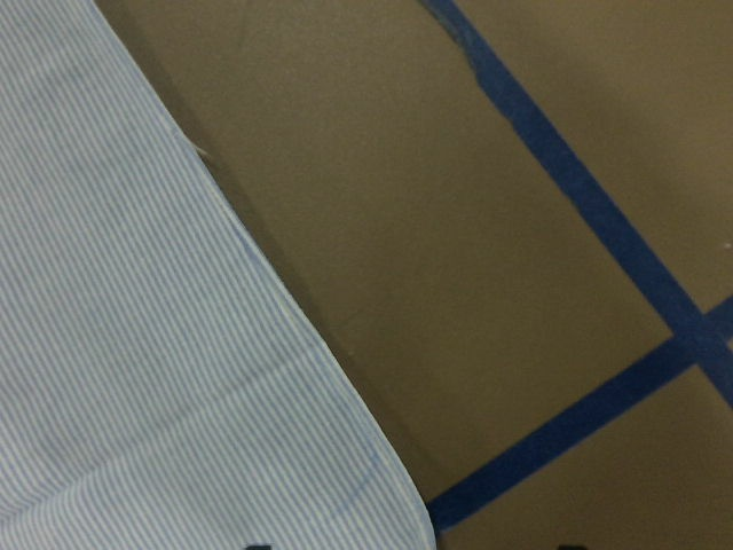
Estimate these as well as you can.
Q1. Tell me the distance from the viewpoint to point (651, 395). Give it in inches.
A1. 6.2

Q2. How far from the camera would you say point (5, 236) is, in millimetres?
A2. 188

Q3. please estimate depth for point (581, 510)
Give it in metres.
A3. 0.158

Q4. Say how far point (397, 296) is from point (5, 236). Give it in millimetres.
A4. 142

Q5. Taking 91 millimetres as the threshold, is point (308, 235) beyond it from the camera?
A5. yes

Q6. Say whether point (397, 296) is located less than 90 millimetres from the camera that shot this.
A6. no

